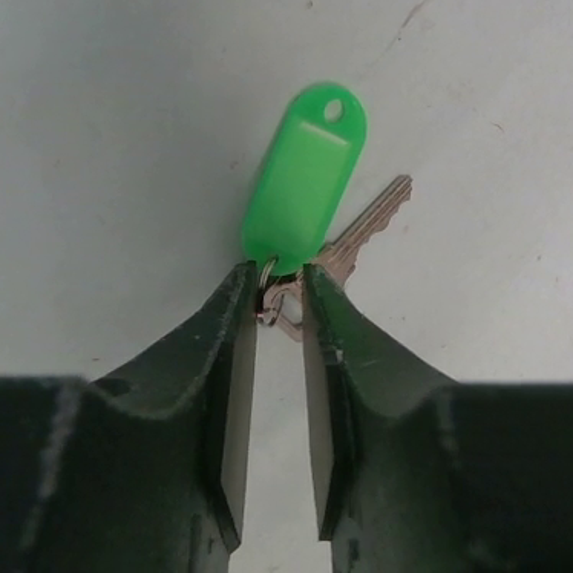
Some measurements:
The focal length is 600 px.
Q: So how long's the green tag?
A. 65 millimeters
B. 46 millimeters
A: B
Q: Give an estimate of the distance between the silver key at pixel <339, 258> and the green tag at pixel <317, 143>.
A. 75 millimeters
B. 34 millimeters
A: B
